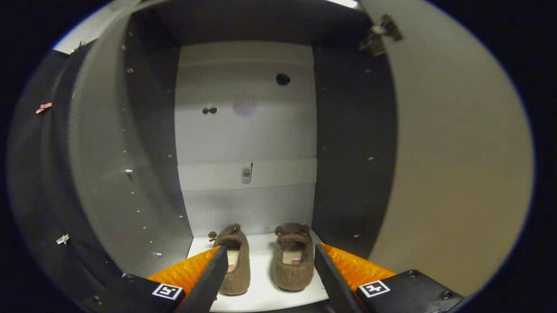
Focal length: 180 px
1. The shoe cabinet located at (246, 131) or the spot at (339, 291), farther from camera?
The shoe cabinet located at (246, 131), I'd say.
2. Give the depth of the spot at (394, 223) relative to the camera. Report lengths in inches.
It's 7.0 in away.
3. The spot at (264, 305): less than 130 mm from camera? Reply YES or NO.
NO
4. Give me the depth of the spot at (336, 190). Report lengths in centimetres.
Roughly 33.7 cm.
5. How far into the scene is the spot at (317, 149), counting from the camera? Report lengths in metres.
Maybe 0.423 m.
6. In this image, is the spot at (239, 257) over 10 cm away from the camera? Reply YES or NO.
YES
